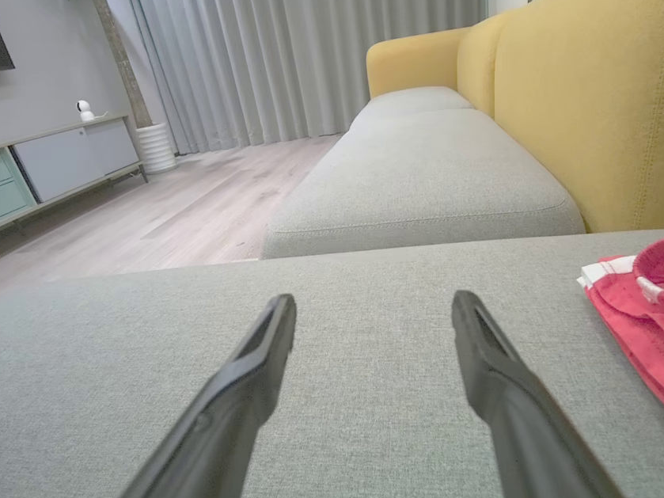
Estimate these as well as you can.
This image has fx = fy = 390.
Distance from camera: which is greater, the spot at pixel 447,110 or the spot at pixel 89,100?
Between the spot at pixel 447,110 and the spot at pixel 89,100, the more distant from the lens is the spot at pixel 89,100.

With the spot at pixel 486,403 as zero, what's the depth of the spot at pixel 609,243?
The extra depth of the spot at pixel 609,243 over the spot at pixel 486,403 is 0.295 meters.

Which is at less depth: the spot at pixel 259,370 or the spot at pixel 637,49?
Between the spot at pixel 259,370 and the spot at pixel 637,49, the one that comes first in depth is the spot at pixel 259,370.

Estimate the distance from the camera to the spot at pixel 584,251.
From the lens, the spot at pixel 584,251 is about 0.362 meters away.

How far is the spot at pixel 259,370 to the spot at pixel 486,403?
The distance separating the spot at pixel 259,370 and the spot at pixel 486,403 is roughly 0.048 meters.

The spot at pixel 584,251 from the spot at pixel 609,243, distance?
The spot at pixel 584,251 and the spot at pixel 609,243 sit about 0.038 meters from each other.

